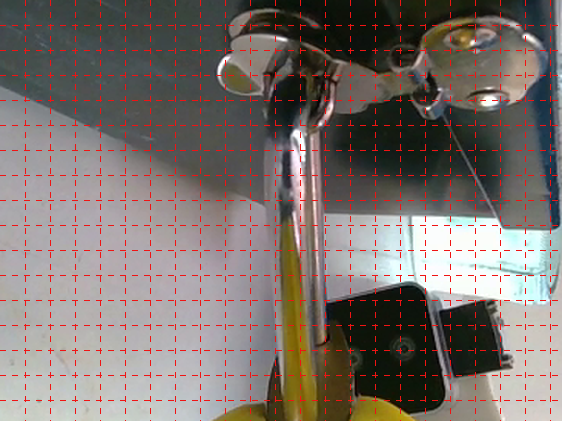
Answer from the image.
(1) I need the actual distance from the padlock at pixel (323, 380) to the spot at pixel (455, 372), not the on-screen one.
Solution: approx. 122 mm
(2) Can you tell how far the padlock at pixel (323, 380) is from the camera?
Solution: approx. 85 mm
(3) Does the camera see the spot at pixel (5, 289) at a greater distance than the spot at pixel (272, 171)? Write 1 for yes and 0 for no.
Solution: 1
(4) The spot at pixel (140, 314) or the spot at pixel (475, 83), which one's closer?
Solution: the spot at pixel (475, 83)
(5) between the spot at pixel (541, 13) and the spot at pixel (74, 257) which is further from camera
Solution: the spot at pixel (74, 257)
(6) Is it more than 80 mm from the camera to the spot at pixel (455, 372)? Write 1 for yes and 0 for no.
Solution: 1
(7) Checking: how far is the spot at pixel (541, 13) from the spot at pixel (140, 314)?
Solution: approx. 128 mm
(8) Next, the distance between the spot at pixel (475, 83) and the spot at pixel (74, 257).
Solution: approx. 99 mm
